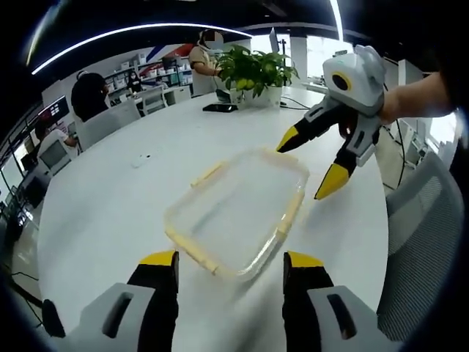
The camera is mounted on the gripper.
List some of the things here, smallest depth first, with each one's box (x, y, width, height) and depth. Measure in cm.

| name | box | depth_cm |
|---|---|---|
| clear plastic container lid | [165, 150, 144, 130] | 22.5 |
| green potted plant | [218, 45, 80, 62] | 56.3 |
| black smartphone | [203, 103, 34, 10] | 69.4 |
| gray mesh chair | [137, 86, 30, 29] | 244.0 |
| computer monitor | [161, 56, 21, 14] | 296.9 |

